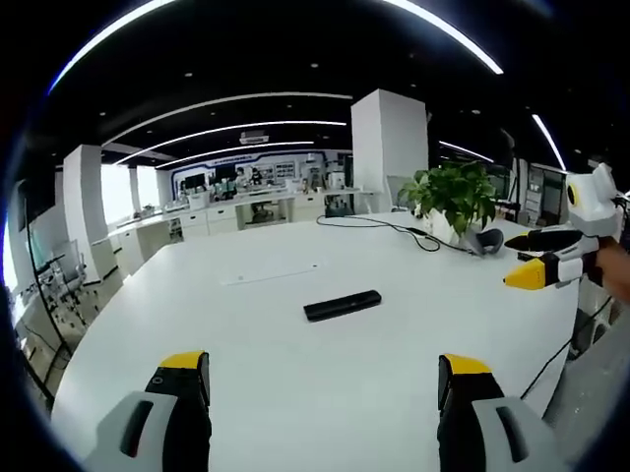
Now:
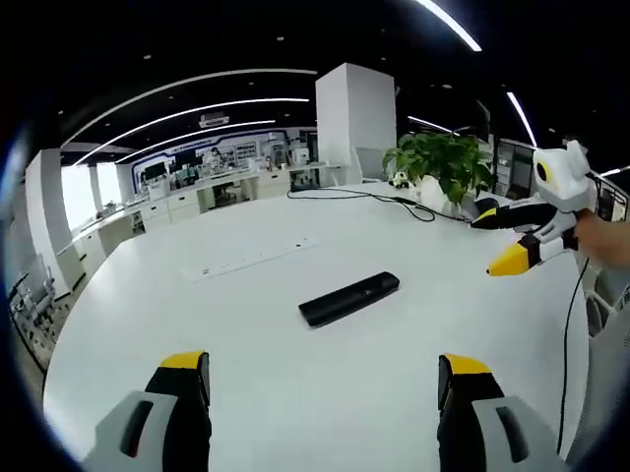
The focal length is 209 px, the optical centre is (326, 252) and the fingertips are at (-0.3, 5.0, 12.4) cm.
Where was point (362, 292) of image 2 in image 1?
[350, 303]
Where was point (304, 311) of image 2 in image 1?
[307, 310]
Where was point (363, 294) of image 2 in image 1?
[350, 304]
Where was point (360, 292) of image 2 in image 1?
[349, 303]
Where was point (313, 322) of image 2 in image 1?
[312, 318]
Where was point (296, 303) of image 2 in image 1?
[303, 306]
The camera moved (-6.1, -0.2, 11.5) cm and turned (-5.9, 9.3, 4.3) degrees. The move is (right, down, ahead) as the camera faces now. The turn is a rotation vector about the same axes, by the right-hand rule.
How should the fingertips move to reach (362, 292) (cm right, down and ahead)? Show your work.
Same point in image 1: (350, 303)
Lens distortion: small
Without the rotation = (350, 303) rotated by (5.9, -9.3, -4.3) degrees = (319, 280)
Disparity in x = 319 − 362 = -43 px
Pixels from centre = 319 − 326 = -7 px
Depth = (focal length × move right − pixels from centre × move ahead) / disparity = (209 × (-6.1) − (-7) × 11.5) / (-43) = (-1274.9 − (-80.5)) / (-43) = -1194.4 / (-43) = 27.8 cm
Right of the camera ≈ 4.9 cm
Down from the camera ≈ 5.4 cm
From the fingertips = (right, down, depth) − fingertips = (4.9, 5.4, 27.8) − (-0.3, 5.0, 12.4) = (5.2, 0.4, 15.4) cm
Between the fingers? no
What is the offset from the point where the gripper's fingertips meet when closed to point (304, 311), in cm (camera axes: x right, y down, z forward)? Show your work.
Same point in image 1: (307, 310)
Lens distortion: small
Without the rotation = (307, 310) rotated by (5.9, -9.3, -4.3) degrees = (277, 291)
Disparity in x = 277 − 304 = -27 px
Pixels from centre = 277 − 326 = -49 px
Depth = (focal length × move right − pixels from centre × move ahead) / disparity = (209 × (-6.1) − (-49) × 11.5) / (-27) = (-1274.9 − (-563.5)) / (-27) = -711.4 / (-27) = 26.3 cm
Right of the camera ≈ -2.8 cm
Down from the camera ≈ 7.7 cm
From the fingertips = (right, down, depth) − fingertips = (-2.8, 7.7, 26.3) − (-0.3, 5.0, 12.4) = (-2.5, 2.7, 13.9) cm
Between the fingers? no
